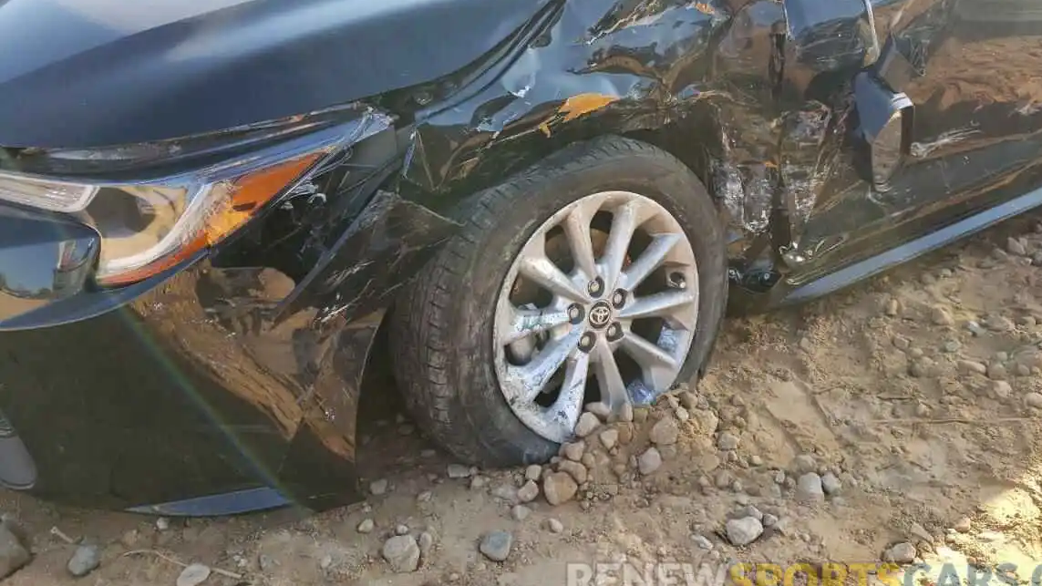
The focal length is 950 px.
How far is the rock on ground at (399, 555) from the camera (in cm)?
190.8
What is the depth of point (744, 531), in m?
2.00
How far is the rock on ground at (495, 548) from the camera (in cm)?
193.7
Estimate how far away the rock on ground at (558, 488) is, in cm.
205.7
